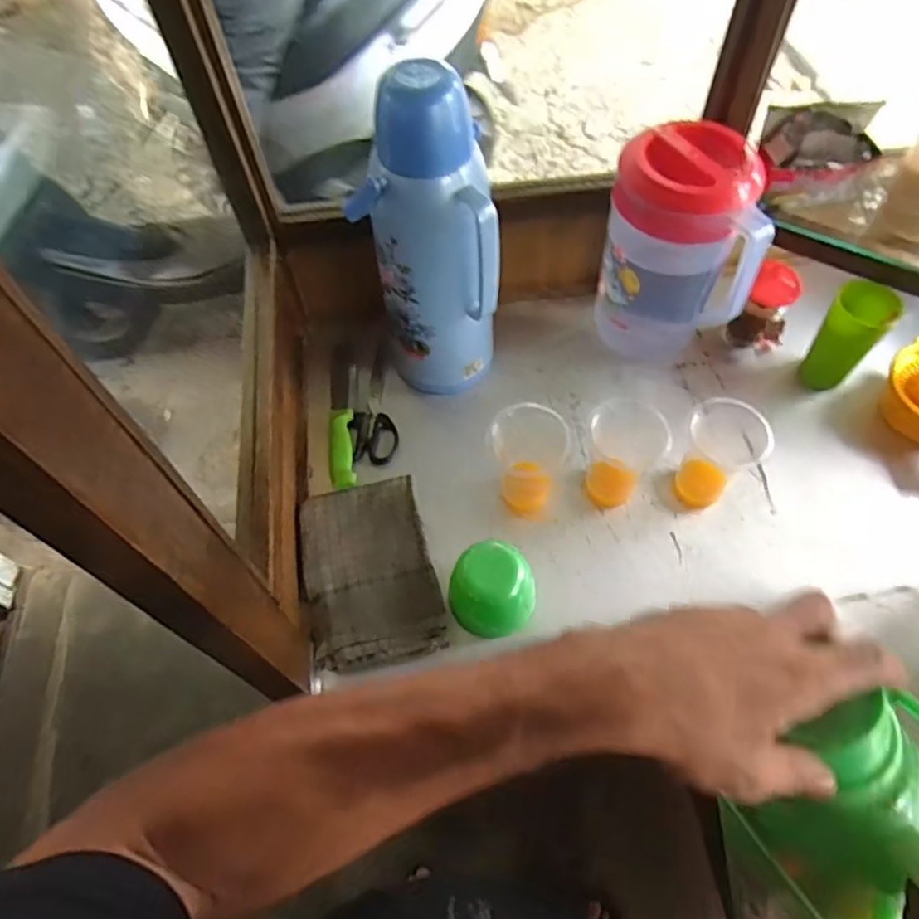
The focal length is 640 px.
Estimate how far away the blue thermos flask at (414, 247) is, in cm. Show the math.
Edge pixels: (388, 67), (464, 390)
Physical size ≈ 37.0 cm
Size in the image = sqrt((464 - 388)^2 + (390 - 67)^2) = 332 px
Distance from the camera = focal length * physical size / size in the image = 640 * 37.0 / 332 = 71.3 cm
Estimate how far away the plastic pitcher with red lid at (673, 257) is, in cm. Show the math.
Edge pixels: (671, 122), (671, 361)
Physical size ≈ 29.6 cm
Size in the image = 361 - 122 = 239 px
Distance from the camera = focal length * physical size / size in the image = 640 * 29.6 / 239 = 79.3 cm
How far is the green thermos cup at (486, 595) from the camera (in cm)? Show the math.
Edge pixels: (491, 539), (491, 639)
Physical size ≈ 10.6 cm
Size in the image = 639 - 539 = 100 px
Distance from the camera = focal length * physical size / size in the image = 640 * 10.6 / 100 = 67.8 cm
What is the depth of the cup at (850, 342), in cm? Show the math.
Edge pixels: (884, 286), (801, 386)
Physical size ≈ 16.4 cm
Size in the image = sqrt((884 - 801)^2 + (386 - 286)^2) = 130 px
Distance from the camera = focal length * physical size / size in the image = 640 * 16.4 / 130 = 80.7 cm
